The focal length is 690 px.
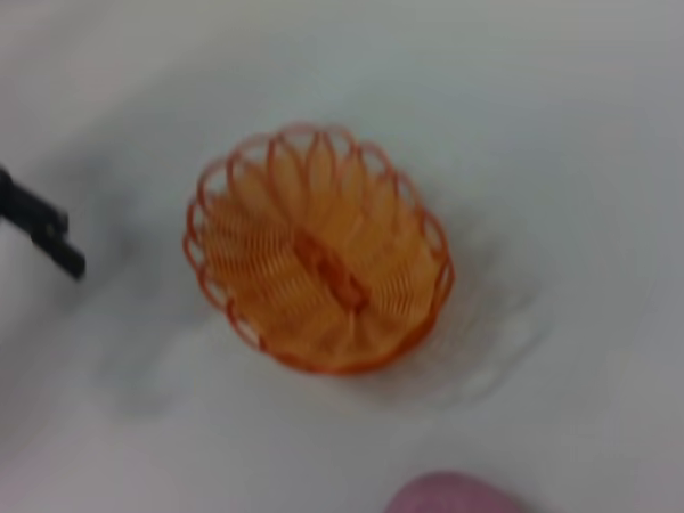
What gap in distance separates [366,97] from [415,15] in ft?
0.278

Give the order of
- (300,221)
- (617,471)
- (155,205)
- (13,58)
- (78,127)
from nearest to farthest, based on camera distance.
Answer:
(617,471)
(300,221)
(155,205)
(78,127)
(13,58)

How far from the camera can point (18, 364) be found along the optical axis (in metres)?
0.434

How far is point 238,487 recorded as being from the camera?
347mm

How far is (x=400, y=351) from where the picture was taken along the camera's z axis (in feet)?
1.087

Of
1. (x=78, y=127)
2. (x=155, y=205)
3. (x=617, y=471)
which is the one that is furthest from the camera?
(x=78, y=127)

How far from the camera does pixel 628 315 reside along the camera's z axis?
13.31 inches

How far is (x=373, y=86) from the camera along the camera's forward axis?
0.483 metres

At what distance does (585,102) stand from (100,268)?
325mm

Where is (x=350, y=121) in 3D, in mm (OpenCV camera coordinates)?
(6, -92, 470)

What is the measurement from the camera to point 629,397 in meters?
0.317

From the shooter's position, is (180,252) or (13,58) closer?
(180,252)

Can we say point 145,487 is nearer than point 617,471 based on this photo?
No

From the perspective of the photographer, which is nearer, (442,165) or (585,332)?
(585,332)

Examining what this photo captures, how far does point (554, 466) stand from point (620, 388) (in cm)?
4.9

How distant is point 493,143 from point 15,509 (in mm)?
342

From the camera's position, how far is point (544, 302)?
354mm

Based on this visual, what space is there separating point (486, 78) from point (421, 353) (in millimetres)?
201

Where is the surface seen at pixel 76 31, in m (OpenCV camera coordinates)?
(-0.242, -0.205, 0.640)

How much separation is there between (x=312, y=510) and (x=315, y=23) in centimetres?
37.1

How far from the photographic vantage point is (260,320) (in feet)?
1.206

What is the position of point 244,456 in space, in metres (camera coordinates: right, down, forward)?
(-0.050, 0.103, 0.355)

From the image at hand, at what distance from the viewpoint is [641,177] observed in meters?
0.379
